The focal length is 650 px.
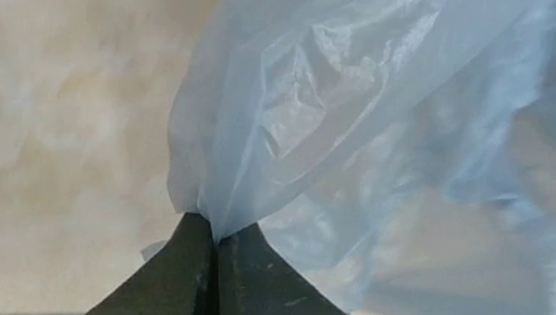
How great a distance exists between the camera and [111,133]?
270mm

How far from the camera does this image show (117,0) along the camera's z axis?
26.8 centimetres

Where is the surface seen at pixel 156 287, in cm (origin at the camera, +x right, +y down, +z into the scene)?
(-1.7, 1.8, 9.0)

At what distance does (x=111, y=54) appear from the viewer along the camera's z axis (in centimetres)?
26.8

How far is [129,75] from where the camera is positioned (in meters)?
0.273

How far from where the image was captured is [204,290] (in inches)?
3.65

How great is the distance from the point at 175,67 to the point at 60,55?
5.1 centimetres

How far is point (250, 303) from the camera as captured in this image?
3.34 inches

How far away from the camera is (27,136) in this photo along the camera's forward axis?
25.3 cm

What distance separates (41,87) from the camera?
0.255m

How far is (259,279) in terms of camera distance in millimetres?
94

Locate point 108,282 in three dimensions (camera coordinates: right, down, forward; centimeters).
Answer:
(-7.2, 5.3, 27.2)

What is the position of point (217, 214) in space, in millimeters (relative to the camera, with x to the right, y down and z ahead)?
(-12, 11, 125)
